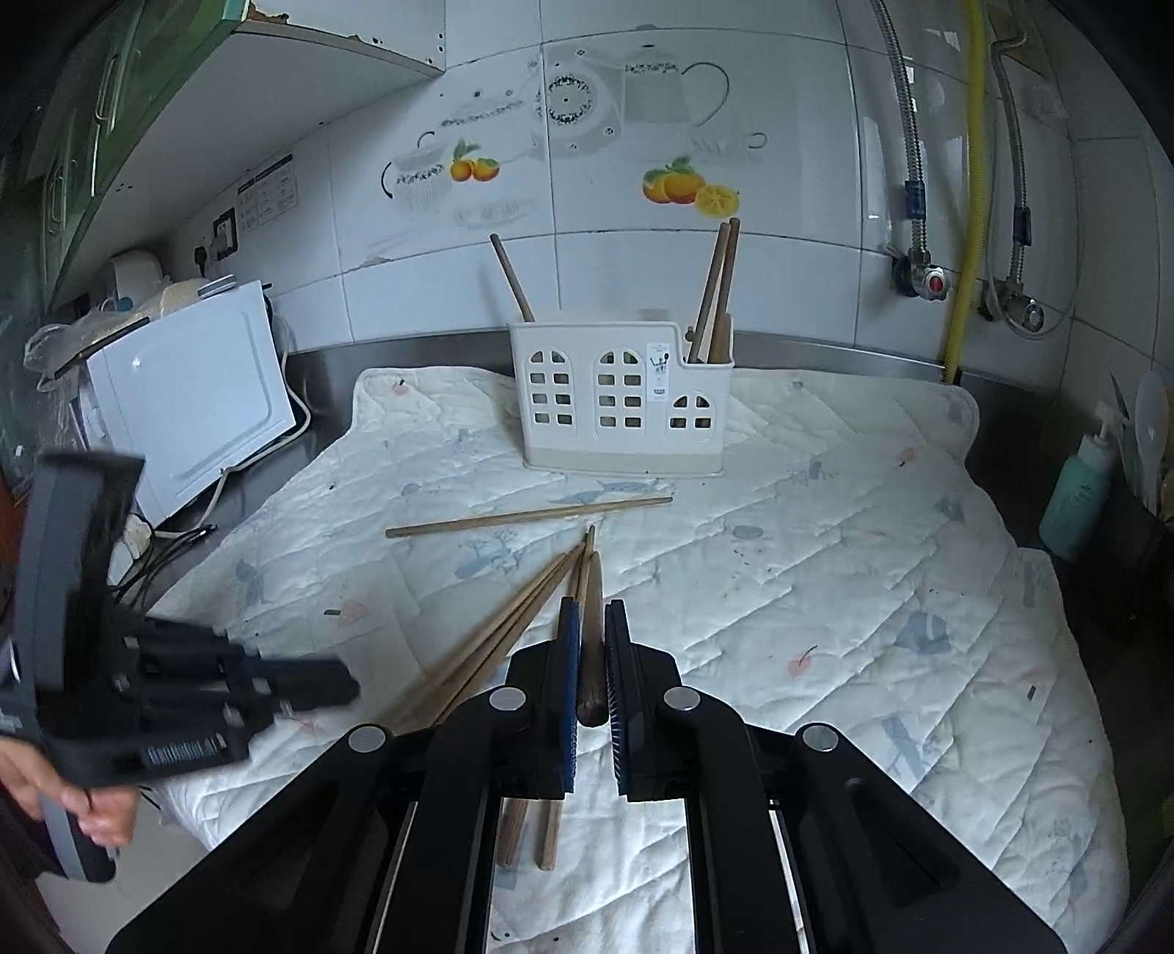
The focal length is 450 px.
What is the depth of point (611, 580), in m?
0.30
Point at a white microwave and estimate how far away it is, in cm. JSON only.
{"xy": [210, 379], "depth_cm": 42.8}
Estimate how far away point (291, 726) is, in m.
0.20
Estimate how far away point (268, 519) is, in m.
0.39
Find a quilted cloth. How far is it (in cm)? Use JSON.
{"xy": [841, 581], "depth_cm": 27.5}
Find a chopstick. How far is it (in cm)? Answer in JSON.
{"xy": [637, 501], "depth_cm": 37.4}
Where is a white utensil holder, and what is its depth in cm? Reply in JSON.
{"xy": [609, 395], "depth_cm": 37.9}
